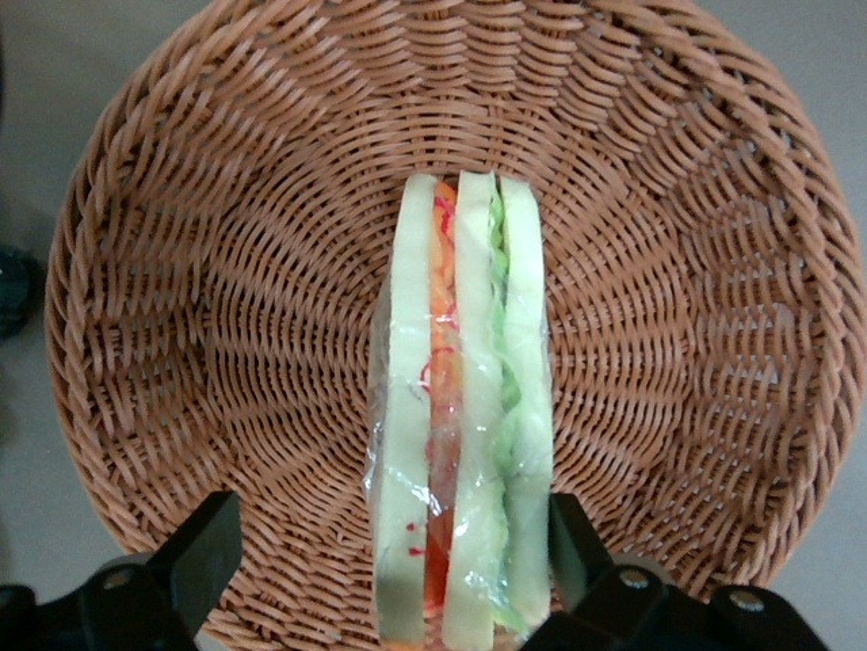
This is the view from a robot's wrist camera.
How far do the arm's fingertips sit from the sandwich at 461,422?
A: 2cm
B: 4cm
B
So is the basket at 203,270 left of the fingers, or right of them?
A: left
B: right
A
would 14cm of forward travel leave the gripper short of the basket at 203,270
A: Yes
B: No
B
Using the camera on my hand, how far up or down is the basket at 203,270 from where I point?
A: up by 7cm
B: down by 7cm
A
